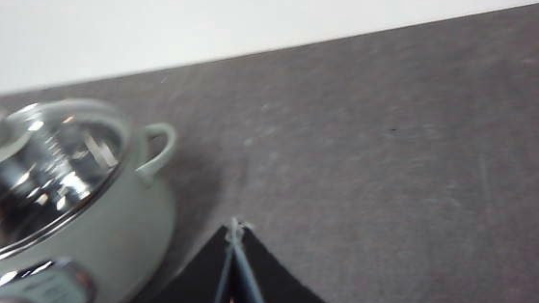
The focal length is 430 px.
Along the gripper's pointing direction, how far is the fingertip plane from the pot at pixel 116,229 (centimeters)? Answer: 20.8 cm
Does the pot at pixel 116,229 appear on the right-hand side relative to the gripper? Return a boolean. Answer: false
